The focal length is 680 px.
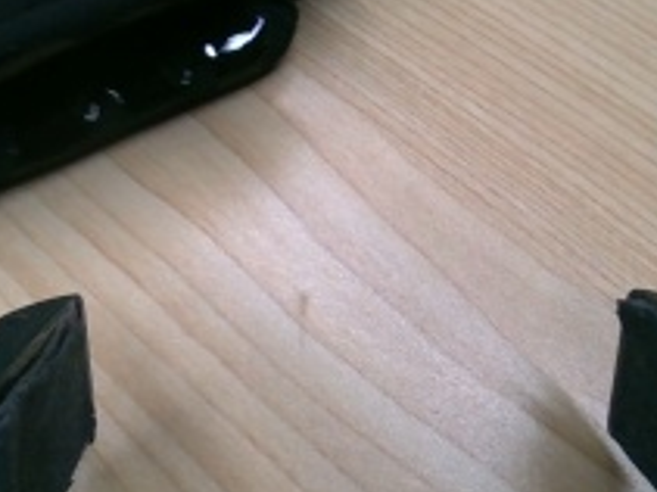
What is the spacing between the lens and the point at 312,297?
0.396 feet

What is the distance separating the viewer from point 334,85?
0.146 m

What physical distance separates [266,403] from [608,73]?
0.340ft

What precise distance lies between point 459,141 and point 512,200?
1.7 cm

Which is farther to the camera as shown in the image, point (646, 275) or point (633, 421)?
point (646, 275)

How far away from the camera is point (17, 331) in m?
0.076

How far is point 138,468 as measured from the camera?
0.104 meters

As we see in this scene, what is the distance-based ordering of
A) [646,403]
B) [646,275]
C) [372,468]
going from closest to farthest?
[646,403] → [372,468] → [646,275]

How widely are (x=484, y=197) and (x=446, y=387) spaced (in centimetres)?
4.0

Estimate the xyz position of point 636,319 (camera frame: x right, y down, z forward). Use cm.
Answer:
(3.8, 0.9, 8.5)

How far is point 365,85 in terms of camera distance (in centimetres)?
14.7

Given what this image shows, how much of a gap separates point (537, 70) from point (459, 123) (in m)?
0.024

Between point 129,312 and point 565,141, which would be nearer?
point 129,312

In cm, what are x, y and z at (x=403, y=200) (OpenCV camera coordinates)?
(1.4, -0.9, 13.2)

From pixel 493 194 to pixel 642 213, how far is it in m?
0.029

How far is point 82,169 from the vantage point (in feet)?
0.433

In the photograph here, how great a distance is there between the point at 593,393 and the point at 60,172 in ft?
0.348

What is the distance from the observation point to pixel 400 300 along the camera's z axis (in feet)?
0.399

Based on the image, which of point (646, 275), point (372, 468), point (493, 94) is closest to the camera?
point (372, 468)

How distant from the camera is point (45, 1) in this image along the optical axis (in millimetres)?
117

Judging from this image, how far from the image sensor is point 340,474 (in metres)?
0.105

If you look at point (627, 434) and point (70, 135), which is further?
point (70, 135)

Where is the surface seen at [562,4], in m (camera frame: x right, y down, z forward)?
(0.054, -0.056, 0.162)
